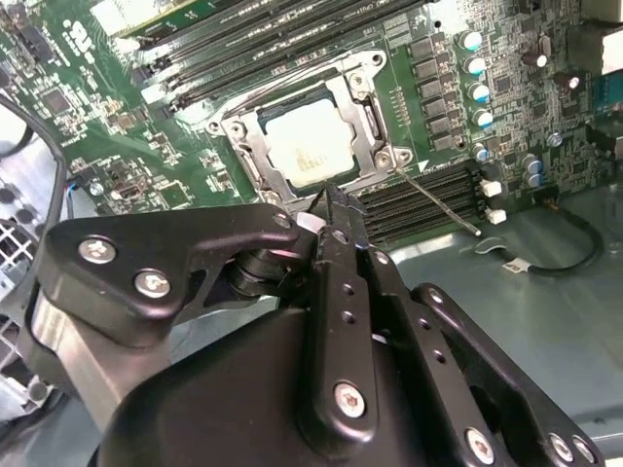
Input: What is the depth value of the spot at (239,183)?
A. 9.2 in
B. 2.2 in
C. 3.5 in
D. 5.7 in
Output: A
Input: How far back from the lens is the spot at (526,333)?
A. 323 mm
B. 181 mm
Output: B
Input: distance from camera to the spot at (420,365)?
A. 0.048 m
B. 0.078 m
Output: B
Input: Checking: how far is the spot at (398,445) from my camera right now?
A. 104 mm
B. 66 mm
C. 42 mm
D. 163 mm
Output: B
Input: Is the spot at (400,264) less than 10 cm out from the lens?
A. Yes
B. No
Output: B
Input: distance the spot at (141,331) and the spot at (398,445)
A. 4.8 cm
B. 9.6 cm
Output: A
